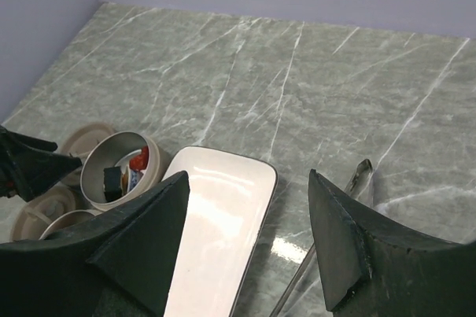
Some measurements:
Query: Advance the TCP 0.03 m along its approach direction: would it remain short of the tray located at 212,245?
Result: yes
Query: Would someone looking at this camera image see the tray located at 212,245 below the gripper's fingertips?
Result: Yes.
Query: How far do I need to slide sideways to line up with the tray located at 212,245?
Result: 5 cm to the left to line up with the tray located at 212,245.
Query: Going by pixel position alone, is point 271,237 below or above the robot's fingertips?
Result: Point 271,237 appears below the robot's fingertips in the 2D image.
